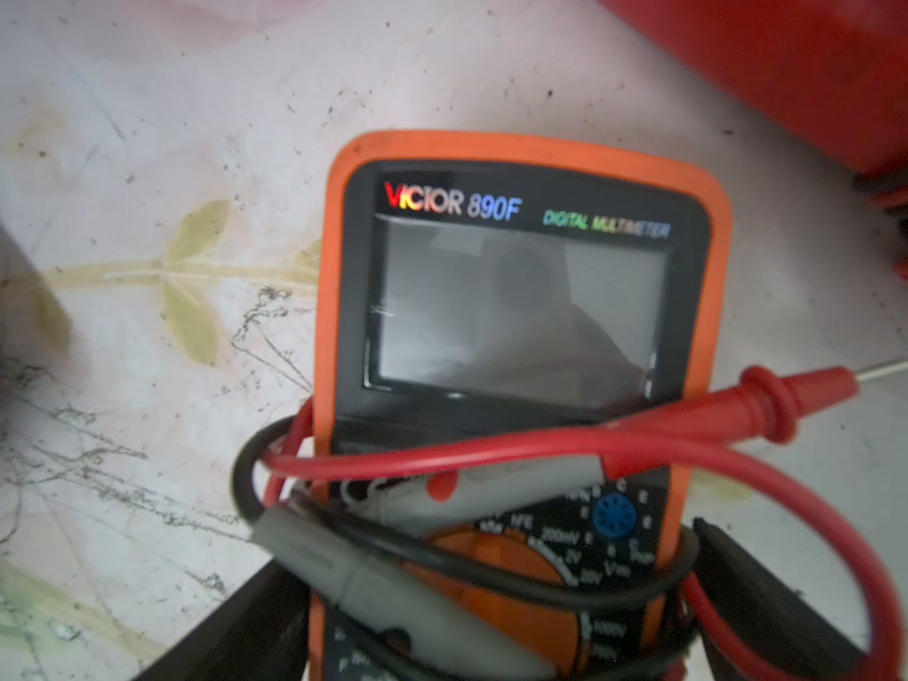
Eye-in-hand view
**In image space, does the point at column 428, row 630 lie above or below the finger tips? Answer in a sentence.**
In the camera image, the point at column 428, row 630 is below the finger tips.

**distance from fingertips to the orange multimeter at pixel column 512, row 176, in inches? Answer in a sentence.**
The gap between the jaw tips and the orange multimeter at pixel column 512, row 176 is about 3.2 inches.

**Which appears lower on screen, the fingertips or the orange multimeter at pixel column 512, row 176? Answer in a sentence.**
In the picture, the fingertips appear lower than the orange multimeter at pixel column 512, row 176.

